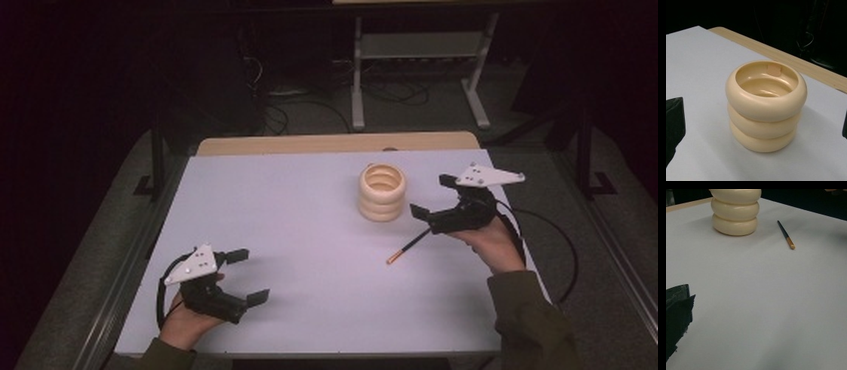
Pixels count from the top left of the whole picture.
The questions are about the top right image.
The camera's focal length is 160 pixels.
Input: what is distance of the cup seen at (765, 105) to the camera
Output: 0.178 metres
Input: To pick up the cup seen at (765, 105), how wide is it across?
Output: 0.093 metres
